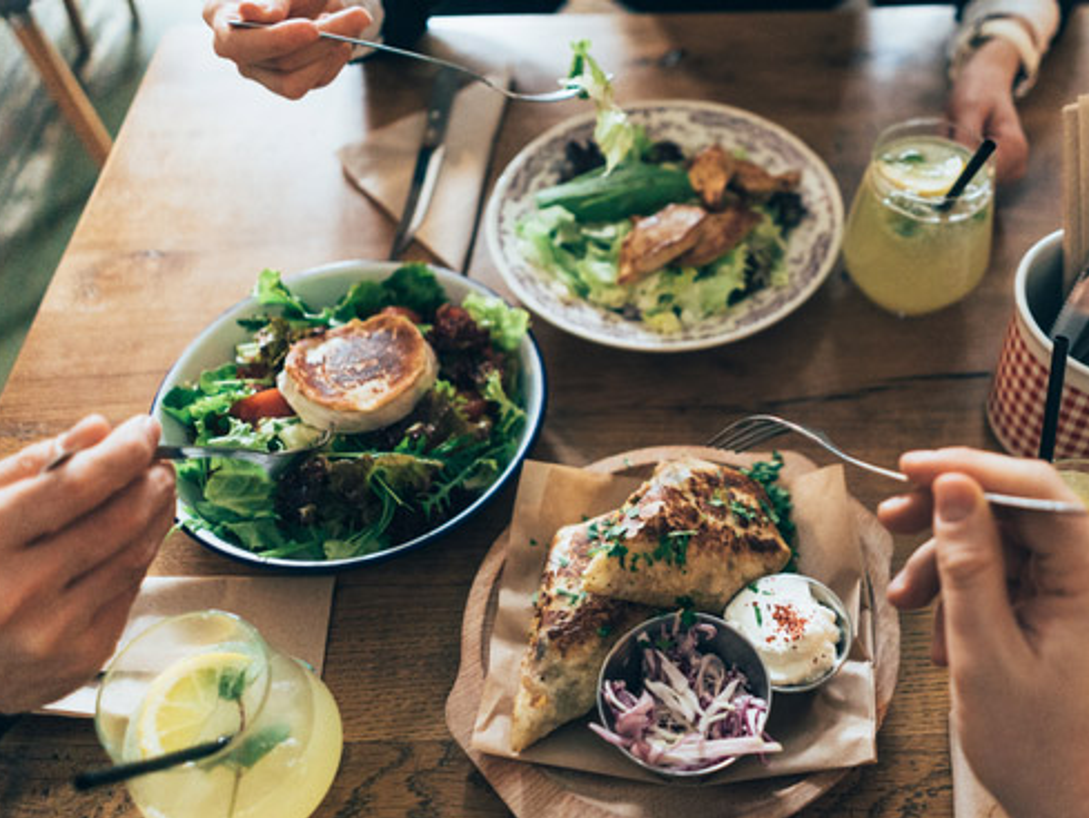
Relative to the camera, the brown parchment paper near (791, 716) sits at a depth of 549 millimeters.
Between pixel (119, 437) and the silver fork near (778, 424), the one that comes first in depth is pixel (119, 437).
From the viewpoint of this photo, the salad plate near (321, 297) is 695 millimeters away.
